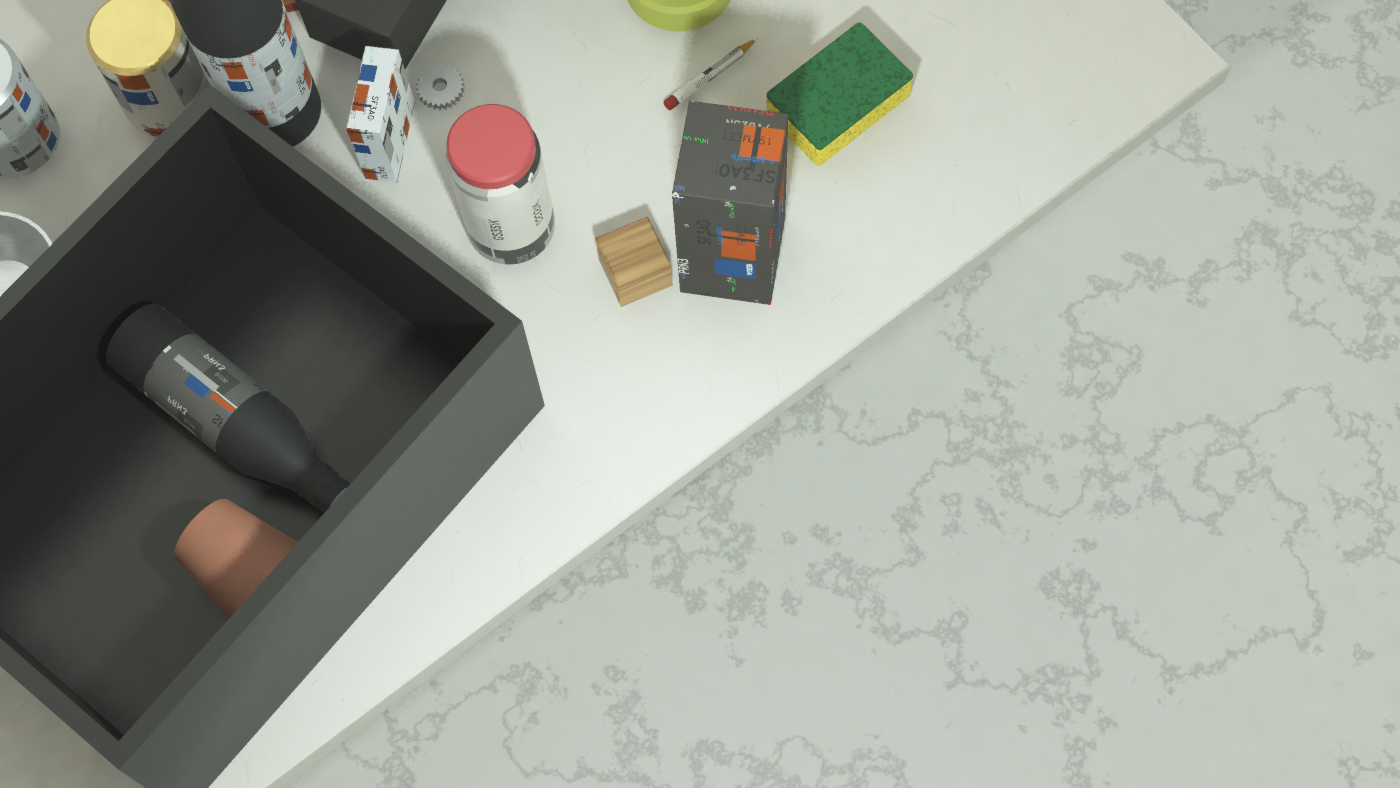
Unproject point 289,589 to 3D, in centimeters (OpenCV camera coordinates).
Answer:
(-27.5, 13.1, 141.6)

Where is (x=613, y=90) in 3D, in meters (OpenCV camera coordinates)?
(-0.070, -0.247, 1.721)

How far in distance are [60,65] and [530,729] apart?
0.863 metres

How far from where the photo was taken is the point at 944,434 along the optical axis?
2331mm

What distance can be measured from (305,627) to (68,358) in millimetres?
290

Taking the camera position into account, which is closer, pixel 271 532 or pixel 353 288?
pixel 271 532

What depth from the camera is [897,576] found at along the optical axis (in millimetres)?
2275

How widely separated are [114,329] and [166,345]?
2.33 inches

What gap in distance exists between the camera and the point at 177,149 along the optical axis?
153.1cm

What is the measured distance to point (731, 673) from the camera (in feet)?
7.357

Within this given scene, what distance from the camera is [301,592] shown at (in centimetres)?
143.9

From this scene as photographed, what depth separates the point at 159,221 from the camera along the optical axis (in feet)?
5.158

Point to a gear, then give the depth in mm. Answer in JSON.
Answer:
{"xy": [438, 77], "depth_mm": 1721}

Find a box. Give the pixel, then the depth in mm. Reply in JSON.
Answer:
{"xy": [730, 201], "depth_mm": 1489}

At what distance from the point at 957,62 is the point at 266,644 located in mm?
727

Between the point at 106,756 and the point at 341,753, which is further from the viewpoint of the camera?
the point at 341,753

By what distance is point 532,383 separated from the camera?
1569 millimetres

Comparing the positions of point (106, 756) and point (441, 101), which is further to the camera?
point (441, 101)

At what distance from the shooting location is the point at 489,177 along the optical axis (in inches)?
60.34
